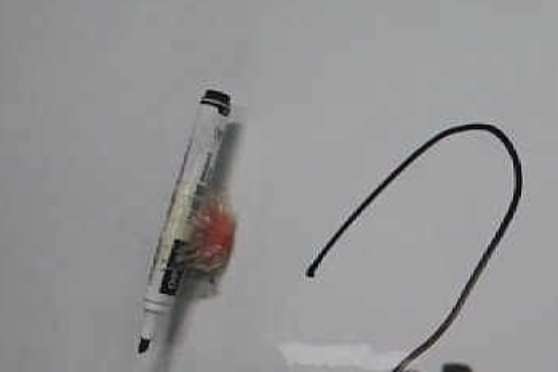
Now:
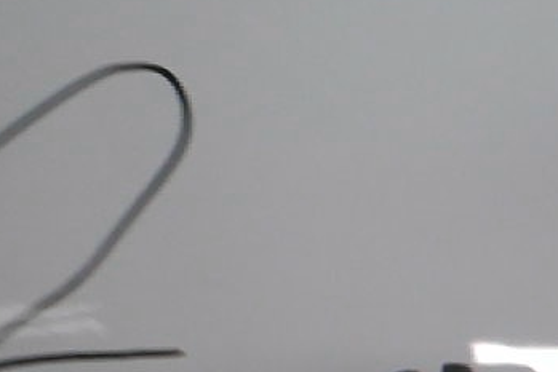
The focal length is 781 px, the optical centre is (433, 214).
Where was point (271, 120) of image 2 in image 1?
out of view
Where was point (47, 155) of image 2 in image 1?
[402, 218]
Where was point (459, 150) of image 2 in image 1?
out of view
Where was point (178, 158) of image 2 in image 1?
[515, 208]
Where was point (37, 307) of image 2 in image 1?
[408, 354]
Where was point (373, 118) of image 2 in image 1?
out of view
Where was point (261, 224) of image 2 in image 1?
out of view
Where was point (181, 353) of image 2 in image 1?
out of view
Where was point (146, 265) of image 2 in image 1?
[497, 311]
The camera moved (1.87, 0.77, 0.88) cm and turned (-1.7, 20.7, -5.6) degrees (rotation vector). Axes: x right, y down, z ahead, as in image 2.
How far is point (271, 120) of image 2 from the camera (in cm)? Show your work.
In image 1: out of view, so can't triangulate
Depth by eye ≈ 32.0 cm
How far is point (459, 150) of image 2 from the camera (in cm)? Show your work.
In image 1: out of view, so can't triangulate
Depth by eye ≈ 31.0 cm
